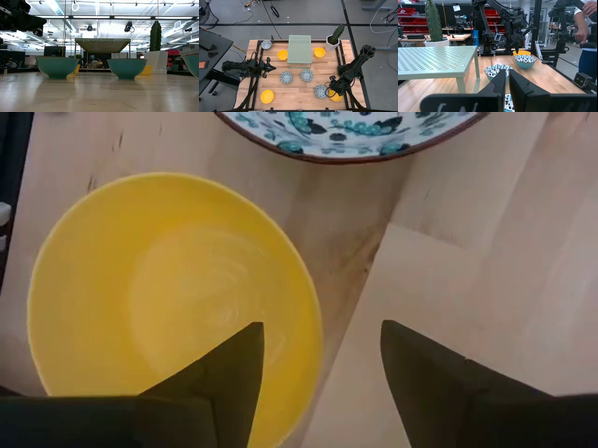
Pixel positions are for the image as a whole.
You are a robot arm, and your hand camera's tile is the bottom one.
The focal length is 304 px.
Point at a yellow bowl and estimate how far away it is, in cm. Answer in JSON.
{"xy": [172, 299], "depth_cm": 15.4}
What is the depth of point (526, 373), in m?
0.139
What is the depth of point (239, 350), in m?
0.078
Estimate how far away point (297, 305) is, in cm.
14.1
